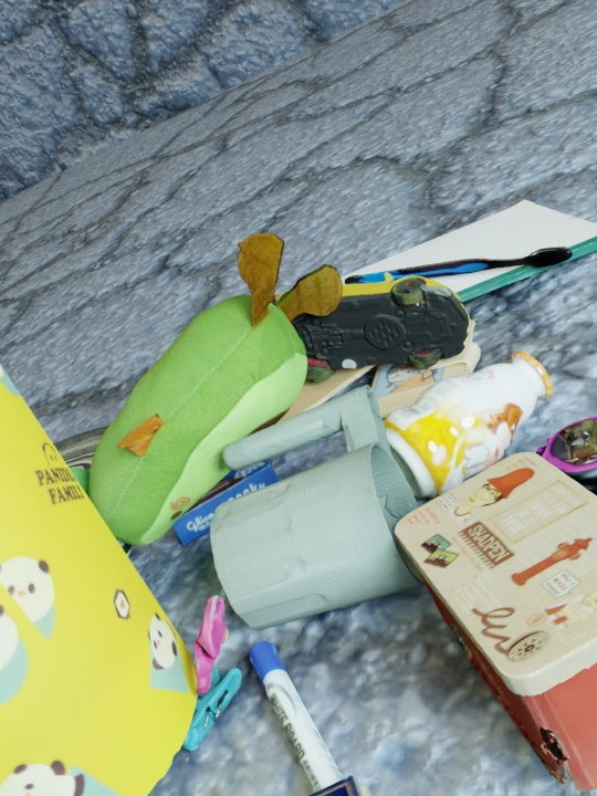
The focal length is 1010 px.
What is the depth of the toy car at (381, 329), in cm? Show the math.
Endpoints: (299, 336), (469, 316)
True size ≈ 12.6 cm
Apparent size = √((469 - 299)² + (336 - 316)²) = 171 px
Depth = focal length × true size / apparent size = 1010 × 12.6 / 171 = 74.4 cm
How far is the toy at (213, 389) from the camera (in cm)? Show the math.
Endpoints: (327, 267), (125, 544)
True size ≈ 22.9 cm
Apparent size = √((327 - 125)² + (544 - 267)²) = 343 px
Depth = focal length × true size / apparent size = 1010 × 22.9 / 343 = 67.4 cm
